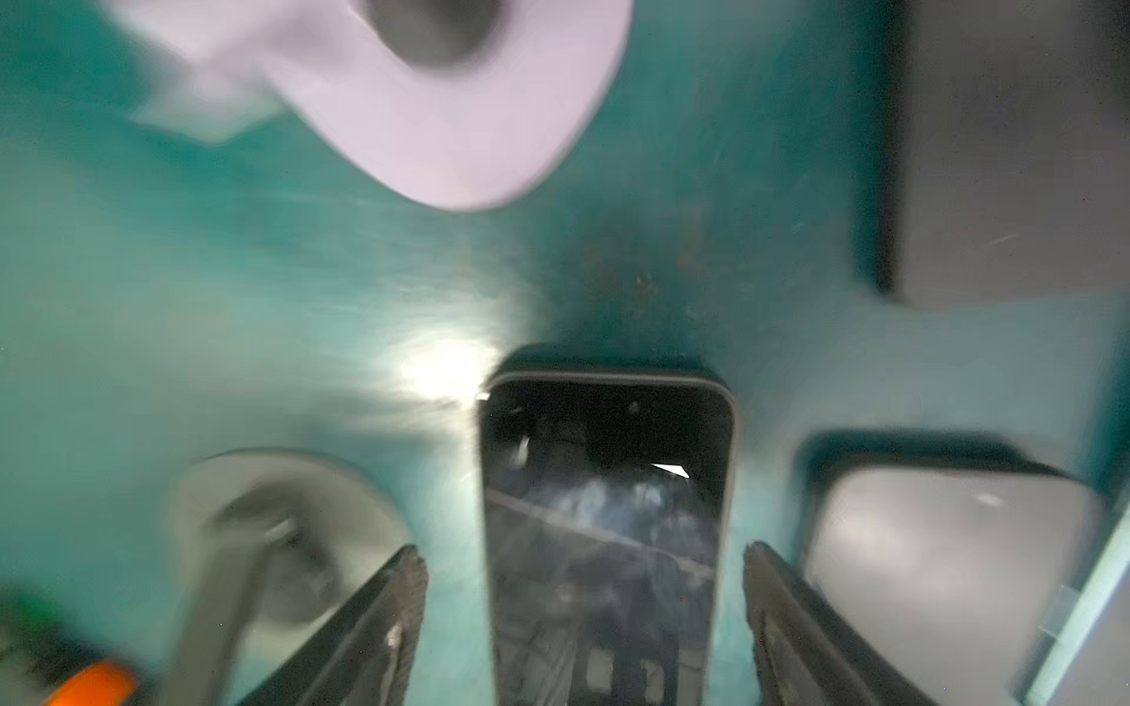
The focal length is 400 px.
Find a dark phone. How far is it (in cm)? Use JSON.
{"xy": [605, 519], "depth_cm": 12.6}
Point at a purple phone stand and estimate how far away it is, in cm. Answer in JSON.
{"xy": [452, 140], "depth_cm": 10.3}
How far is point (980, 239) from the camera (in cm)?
9.8
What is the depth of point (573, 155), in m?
0.104
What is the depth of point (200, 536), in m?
0.140
